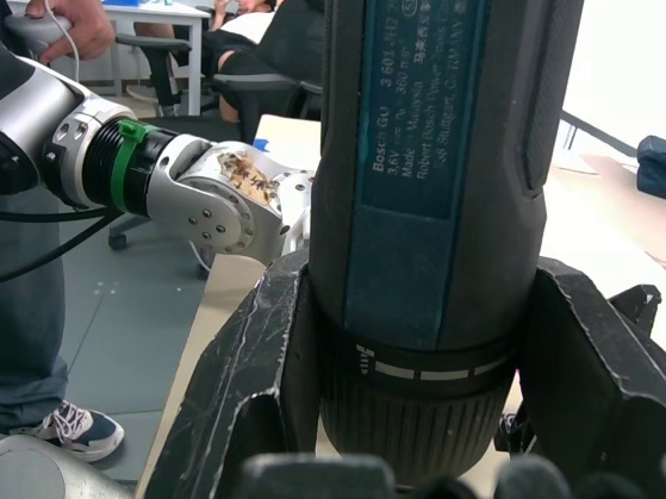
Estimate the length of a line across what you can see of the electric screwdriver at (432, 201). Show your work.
Actual size ~ 3.4 cm
Opposite edges: (312, 193), (545, 209)
Size in pixels = sqrt((545 - 312)**2 + (209 - 193)**2) = 234 px
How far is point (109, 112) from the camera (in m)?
0.272
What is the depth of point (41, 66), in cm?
28.7
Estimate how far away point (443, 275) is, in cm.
6.6
